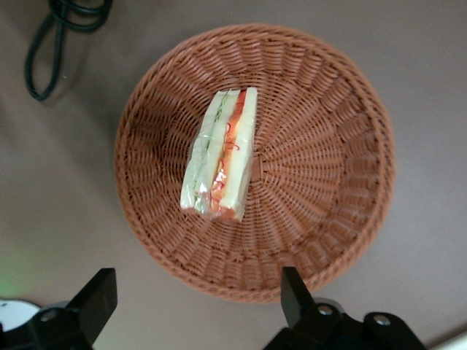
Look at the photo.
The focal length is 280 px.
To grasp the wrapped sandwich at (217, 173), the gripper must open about 56 millimeters.
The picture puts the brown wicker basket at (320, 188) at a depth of 327 millimeters.
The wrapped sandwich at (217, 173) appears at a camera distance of 240 millimeters.
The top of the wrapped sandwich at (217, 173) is 127 millimeters above the work surface.
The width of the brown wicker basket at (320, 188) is 288 millimeters.
